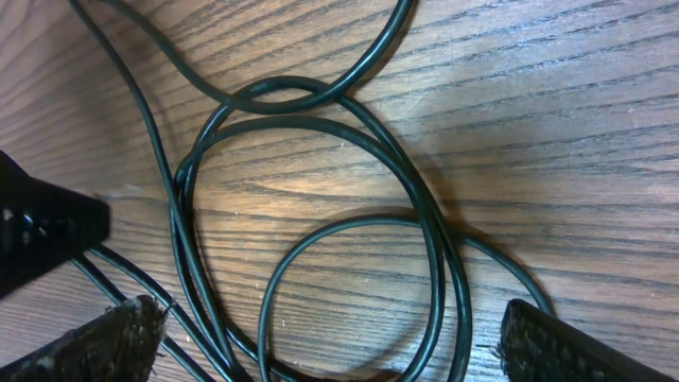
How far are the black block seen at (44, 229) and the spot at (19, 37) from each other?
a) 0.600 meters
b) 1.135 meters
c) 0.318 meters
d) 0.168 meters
d
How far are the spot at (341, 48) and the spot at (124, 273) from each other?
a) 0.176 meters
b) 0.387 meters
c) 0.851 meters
a
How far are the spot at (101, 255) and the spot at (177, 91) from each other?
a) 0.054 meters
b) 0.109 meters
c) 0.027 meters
b
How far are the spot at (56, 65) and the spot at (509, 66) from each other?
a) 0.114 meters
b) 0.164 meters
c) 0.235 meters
c
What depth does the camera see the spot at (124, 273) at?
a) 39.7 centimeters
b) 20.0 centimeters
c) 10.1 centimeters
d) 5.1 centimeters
b
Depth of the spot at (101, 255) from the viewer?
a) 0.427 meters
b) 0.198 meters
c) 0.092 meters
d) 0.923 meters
b
